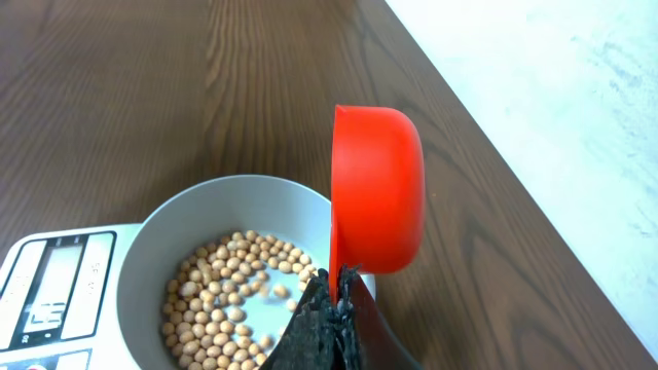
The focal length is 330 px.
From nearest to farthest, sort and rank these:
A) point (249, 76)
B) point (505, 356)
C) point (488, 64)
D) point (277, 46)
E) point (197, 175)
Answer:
point (505, 356), point (197, 175), point (249, 76), point (488, 64), point (277, 46)

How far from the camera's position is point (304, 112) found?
389mm

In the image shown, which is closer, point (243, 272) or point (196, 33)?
point (243, 272)

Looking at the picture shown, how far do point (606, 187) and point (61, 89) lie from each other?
0.53 m

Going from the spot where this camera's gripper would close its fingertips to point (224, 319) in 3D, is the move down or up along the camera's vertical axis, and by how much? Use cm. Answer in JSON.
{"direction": "down", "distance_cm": 3.9}

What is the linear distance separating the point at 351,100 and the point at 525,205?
23.7 centimetres

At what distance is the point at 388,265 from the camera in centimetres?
11.0

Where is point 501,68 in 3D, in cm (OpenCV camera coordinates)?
(22.3, -14.6, 42.1)

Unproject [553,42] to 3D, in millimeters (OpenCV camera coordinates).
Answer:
(245, -151, 355)

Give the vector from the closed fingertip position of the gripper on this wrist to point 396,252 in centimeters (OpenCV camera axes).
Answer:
(2.3, -1.3, 1.2)

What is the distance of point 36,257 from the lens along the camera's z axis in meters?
0.21

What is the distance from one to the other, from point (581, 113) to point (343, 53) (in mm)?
315

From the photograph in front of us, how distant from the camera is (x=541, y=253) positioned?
322 mm

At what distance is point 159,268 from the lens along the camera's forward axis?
0.17 meters

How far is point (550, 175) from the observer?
14.08 inches

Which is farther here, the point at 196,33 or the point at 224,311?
the point at 196,33

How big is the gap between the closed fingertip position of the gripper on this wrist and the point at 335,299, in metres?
0.01

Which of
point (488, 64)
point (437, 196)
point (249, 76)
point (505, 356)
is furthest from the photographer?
point (488, 64)

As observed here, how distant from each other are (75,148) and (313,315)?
305mm

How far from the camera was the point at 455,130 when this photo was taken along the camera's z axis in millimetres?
434

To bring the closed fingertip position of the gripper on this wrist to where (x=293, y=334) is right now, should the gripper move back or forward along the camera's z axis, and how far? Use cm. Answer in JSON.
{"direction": "back", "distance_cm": 2.6}

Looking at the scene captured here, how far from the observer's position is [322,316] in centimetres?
7.5

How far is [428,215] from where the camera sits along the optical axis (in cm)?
32.3

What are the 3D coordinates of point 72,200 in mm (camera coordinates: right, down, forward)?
(-194, 14, 253)

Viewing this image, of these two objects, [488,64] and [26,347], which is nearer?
[26,347]

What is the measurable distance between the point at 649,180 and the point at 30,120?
53.6 centimetres

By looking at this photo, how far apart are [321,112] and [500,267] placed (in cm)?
24.8
